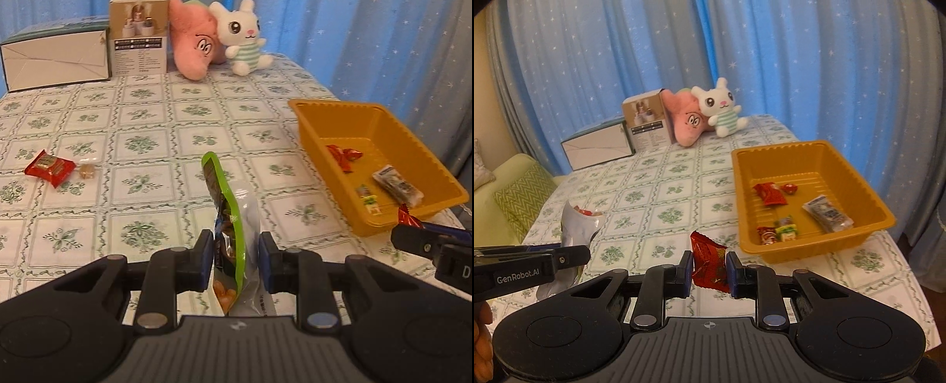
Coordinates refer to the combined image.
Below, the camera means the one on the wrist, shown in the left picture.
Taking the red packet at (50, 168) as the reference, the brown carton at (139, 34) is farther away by 21.4 cm.
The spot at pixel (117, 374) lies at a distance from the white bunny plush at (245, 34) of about 67.4 cm.
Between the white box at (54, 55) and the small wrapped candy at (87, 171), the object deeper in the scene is the white box.
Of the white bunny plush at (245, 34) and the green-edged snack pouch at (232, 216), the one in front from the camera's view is the green-edged snack pouch.
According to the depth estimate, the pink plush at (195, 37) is 59.6 cm from the camera.
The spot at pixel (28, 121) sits 43.5 cm from the camera.
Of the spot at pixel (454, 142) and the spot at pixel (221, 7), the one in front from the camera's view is the spot at pixel (221, 7).
